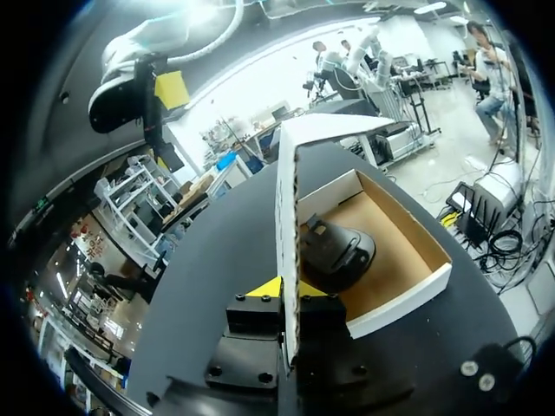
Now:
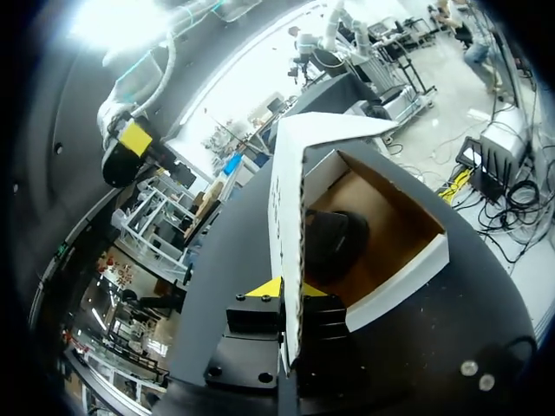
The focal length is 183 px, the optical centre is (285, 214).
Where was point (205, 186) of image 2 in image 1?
[192, 177]
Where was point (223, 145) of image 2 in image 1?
[220, 140]
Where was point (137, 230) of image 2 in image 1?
[117, 204]
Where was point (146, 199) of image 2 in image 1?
[132, 175]
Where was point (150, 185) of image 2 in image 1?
[140, 162]
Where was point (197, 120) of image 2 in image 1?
[201, 109]
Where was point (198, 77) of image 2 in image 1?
[214, 67]
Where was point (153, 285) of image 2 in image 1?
[120, 264]
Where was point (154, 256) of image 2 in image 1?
[128, 234]
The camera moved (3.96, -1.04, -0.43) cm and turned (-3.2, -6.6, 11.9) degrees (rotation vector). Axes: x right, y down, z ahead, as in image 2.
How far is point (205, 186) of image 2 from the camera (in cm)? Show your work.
Match in image 1: (192, 177)
Lens distortion: too large to triangulate
Depth: about 418.6 cm
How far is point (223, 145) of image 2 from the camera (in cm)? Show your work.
Match in image 1: (220, 140)
Lens distortion: too large to triangulate
Depth: about 453.1 cm
